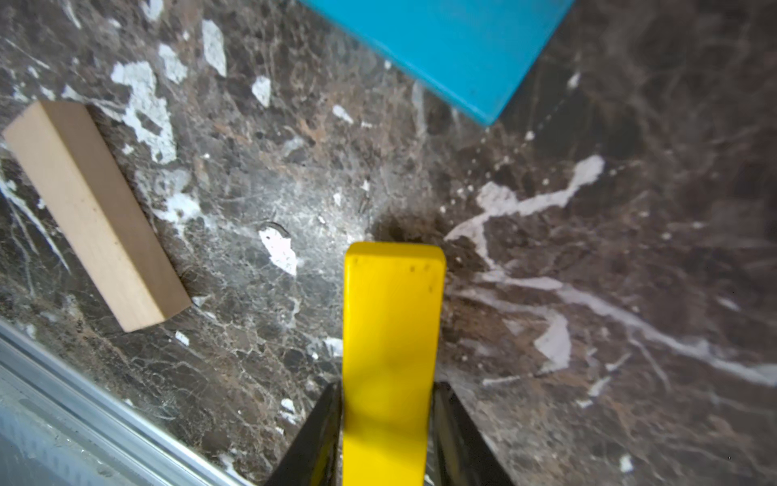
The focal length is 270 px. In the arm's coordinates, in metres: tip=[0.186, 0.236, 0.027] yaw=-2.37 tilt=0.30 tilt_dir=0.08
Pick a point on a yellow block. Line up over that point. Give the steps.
Yellow block: at (393, 311)
Where the gripper would land: (387, 398)
Offset right in the image ≈ 0.002 m
Offset up in the image ≈ 0.035 m
Image right, in the arm's axes = (cos(yaw), sin(yaw)) = (cos(-2.37), sin(-2.37)) = (-0.717, -0.697)
Image up, in the arm's axes = (-sin(yaw), cos(yaw)) = (0.697, -0.717)
Move = offset right * image right + offset up * image up = 0.002 * (-0.717, -0.697) + 0.035 * (0.697, -0.717) = (0.023, -0.026) m
Goal = tip + move = (0.186, 0.236) + (0.023, -0.026) = (0.209, 0.210) m
Distance to move = sqrt(0.023^2 + (-0.026)^2) = 0.035 m
Lined up before moving (within 0.02 m)? 0.035 >= 0.02, so no
